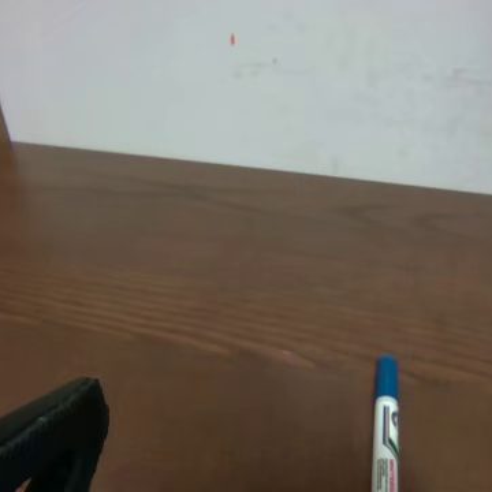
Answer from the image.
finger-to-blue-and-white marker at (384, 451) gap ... 0.18 meters
